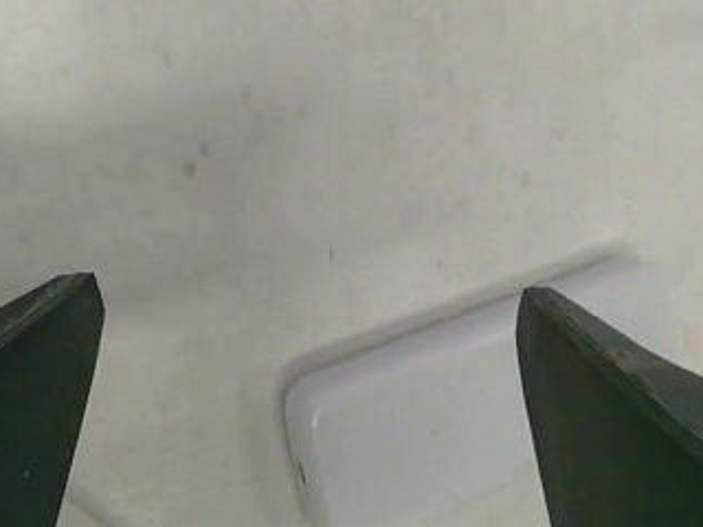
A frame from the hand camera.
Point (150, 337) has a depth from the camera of 22.9 centimeters.
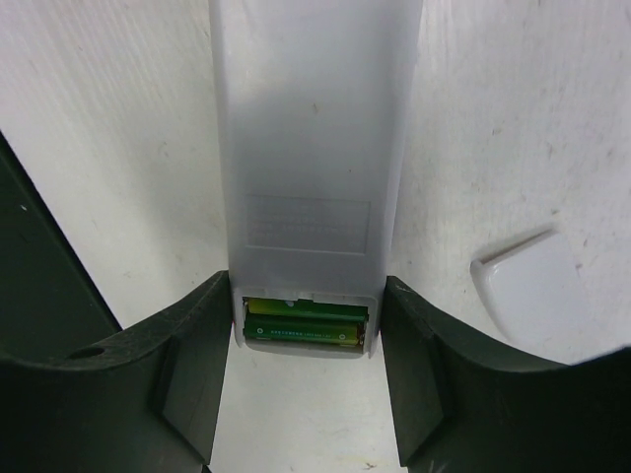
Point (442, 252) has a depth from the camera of 15.2 centimeters.
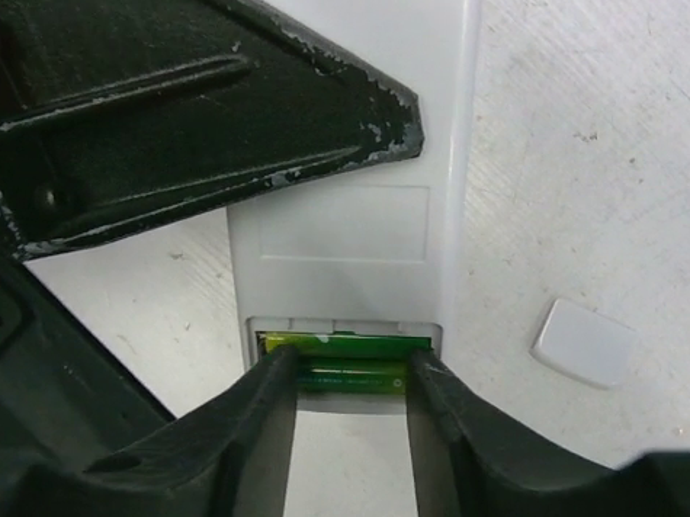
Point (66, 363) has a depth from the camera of 32.1 centimeters.
